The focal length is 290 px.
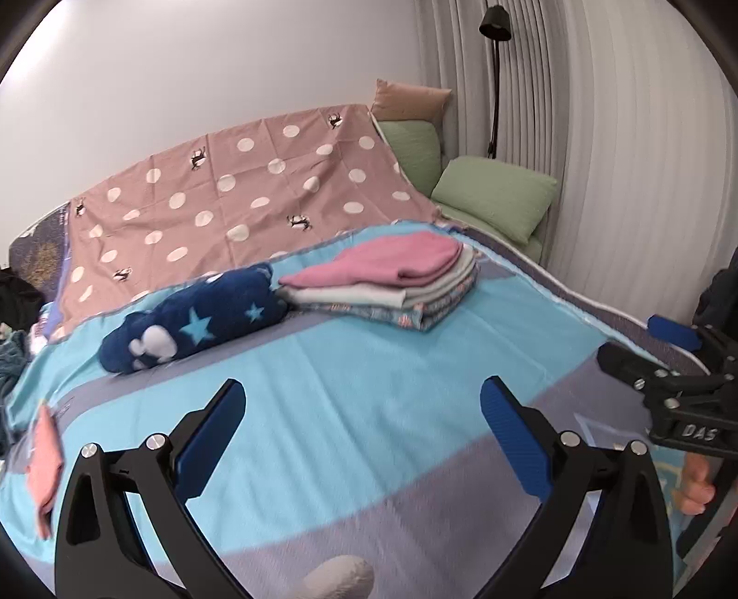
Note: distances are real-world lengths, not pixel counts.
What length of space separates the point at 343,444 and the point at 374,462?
34mm

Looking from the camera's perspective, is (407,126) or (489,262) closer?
(489,262)

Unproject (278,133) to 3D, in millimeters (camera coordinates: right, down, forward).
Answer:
(-369, -686, 989)

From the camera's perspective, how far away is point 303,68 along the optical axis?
3.172 ft

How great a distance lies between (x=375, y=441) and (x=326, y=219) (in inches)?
30.20

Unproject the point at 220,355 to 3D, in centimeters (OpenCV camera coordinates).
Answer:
(-21.4, 8.0, 36.6)

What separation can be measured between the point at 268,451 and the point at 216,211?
0.872 meters

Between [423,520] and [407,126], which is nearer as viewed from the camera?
[423,520]

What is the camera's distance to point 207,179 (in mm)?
882

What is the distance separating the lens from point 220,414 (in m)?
0.085

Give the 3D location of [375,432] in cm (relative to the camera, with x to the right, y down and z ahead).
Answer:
(0.6, 12.6, 25.1)

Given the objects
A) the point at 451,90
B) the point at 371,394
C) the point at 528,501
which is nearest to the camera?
the point at 528,501

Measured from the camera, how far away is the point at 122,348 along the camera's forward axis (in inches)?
13.21

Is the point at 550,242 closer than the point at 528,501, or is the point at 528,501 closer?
the point at 528,501

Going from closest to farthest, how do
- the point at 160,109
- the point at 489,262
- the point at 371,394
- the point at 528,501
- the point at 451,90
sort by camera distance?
1. the point at 528,501
2. the point at 371,394
3. the point at 489,262
4. the point at 160,109
5. the point at 451,90

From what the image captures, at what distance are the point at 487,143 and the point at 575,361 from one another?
1.230 metres

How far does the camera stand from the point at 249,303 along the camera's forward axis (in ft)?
1.286

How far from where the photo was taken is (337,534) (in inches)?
6.59

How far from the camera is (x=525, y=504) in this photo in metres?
0.170

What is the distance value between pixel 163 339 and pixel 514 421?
0.460 metres

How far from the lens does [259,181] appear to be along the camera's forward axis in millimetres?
943

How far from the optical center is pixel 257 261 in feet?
2.370

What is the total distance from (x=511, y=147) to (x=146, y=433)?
1.459m
